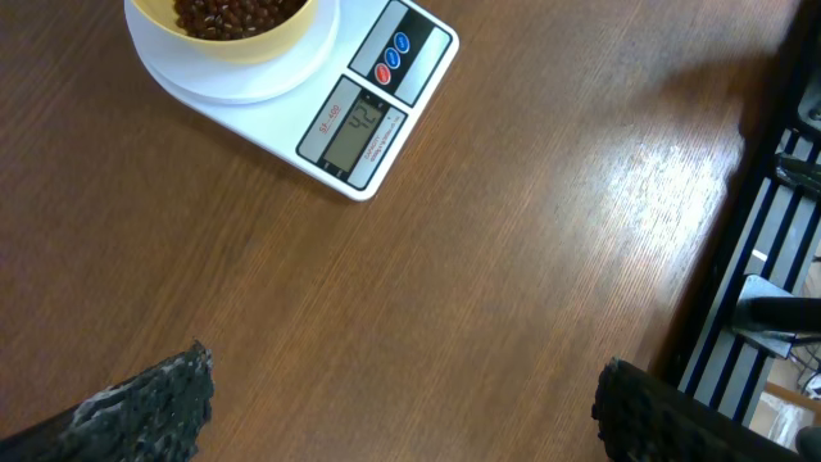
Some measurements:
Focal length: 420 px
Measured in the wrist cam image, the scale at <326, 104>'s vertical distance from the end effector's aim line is 0.023 m up.
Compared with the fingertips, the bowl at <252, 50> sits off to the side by 0.096 m to the left.
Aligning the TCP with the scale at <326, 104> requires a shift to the left.
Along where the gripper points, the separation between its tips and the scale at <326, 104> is 0.235 m.
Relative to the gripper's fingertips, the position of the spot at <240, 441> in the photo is lower.
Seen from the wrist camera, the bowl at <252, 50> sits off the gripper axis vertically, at 0.061 m up.
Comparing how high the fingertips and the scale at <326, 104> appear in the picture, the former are lower.
